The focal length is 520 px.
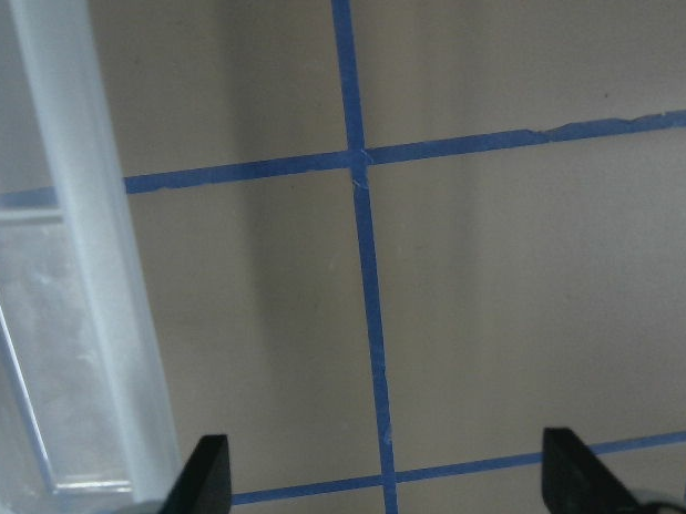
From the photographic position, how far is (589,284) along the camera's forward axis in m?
0.344

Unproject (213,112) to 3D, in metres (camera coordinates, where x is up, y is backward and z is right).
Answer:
(0.082, -0.291, -0.073)

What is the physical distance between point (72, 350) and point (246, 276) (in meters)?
0.125

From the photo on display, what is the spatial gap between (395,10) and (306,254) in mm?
148

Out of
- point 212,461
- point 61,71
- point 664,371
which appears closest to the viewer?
point 212,461

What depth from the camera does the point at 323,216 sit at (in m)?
0.316

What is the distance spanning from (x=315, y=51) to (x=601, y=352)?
0.279 meters

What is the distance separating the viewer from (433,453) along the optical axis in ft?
1.253

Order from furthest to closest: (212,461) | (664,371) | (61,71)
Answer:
(664,371) > (61,71) > (212,461)

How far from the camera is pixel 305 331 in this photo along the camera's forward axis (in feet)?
1.120

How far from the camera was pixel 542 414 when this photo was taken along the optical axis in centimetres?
37.7

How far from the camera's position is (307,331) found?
1.120 ft

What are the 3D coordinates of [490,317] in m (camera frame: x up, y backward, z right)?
(-0.041, -0.347, 0.099)

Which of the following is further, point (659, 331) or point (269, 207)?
point (659, 331)

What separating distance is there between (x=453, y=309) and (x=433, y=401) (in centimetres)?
7.2

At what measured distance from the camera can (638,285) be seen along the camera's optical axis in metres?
0.347

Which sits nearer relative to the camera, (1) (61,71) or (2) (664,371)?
(1) (61,71)

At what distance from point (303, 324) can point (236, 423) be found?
0.296 ft

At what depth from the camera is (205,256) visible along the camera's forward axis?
0.319 m

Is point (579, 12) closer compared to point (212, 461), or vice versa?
point (212, 461)

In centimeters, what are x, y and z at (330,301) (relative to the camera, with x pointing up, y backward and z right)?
(-2.9, -33.5, -0.8)

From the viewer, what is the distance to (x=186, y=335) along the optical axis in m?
0.336
